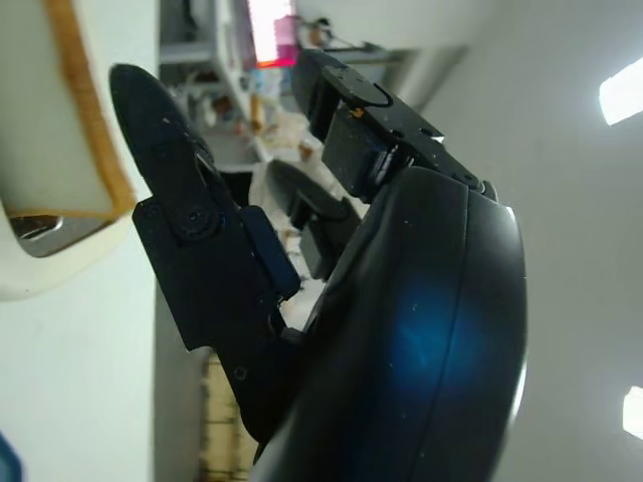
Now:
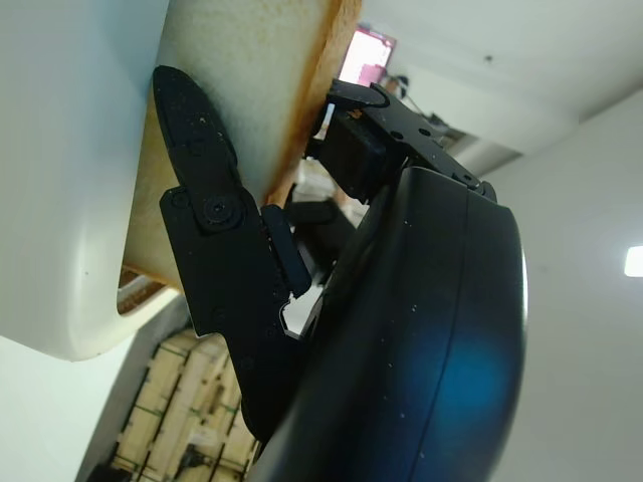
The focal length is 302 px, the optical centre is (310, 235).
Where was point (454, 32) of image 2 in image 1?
out of view
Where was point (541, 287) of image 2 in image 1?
[528, 168]
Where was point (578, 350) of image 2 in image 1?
[582, 212]
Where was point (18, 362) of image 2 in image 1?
[34, 385]
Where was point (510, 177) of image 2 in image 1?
[465, 75]
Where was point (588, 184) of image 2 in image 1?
[538, 51]
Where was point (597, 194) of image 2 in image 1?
[550, 57]
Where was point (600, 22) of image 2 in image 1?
out of view
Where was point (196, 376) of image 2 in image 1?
hidden
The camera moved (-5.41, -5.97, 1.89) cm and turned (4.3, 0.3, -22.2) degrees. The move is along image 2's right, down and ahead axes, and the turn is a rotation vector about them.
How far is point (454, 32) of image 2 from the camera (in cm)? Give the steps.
In image 1: out of view, so can't triangulate
Depth ≈ 165.3 cm
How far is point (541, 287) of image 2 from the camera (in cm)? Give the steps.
In image 1: (528, 168)
Lens distortion: small
Without the rotation = (528, 168) rotated by (-4.3, -0.3, 22.2) degrees = (530, 277)
Parallax in x = 530 - 541 = -11 px
Pixels from centre = 530 - 310 = 220 px
Depth = (focal length · move right - pixels from centre · move ahead) / parallax = (302 · (-5.41) - 220 · 1.89) / (-11) = (-1633.82 - 415.8) / (-11) = -2049.62 / (-11) = 186.3 cm
